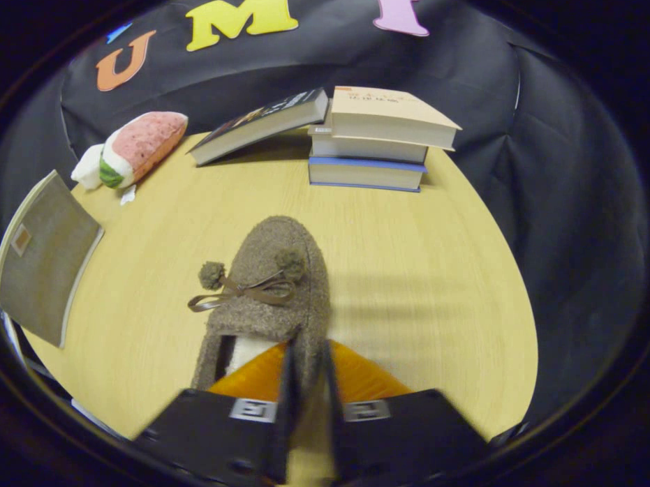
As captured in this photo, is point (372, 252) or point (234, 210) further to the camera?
point (234, 210)

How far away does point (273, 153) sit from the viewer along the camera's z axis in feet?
1.26

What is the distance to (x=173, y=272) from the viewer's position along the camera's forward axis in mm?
201

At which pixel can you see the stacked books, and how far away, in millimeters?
[378,140], 247 millimeters

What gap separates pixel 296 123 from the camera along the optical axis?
0.28m

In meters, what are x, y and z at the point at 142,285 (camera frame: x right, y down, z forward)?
(-0.206, 0.054, 0.186)

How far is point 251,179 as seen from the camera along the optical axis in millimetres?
325

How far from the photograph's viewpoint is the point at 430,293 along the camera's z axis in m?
0.19

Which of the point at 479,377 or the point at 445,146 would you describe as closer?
the point at 479,377

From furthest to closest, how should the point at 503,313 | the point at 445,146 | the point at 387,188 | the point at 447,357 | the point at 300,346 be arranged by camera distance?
1. the point at 387,188
2. the point at 445,146
3. the point at 503,313
4. the point at 447,357
5. the point at 300,346

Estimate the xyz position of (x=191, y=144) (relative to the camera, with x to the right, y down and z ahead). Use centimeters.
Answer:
(-34.7, -30.1, 45.7)

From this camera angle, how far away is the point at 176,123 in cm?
40.1

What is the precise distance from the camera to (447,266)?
8.30 inches

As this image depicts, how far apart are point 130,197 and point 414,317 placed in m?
0.52

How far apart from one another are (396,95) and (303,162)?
0.23m

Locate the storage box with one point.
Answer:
(43,258)

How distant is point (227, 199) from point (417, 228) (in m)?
0.25

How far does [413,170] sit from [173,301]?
340 mm

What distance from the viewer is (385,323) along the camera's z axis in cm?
17.0

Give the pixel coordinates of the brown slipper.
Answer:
[274,296]
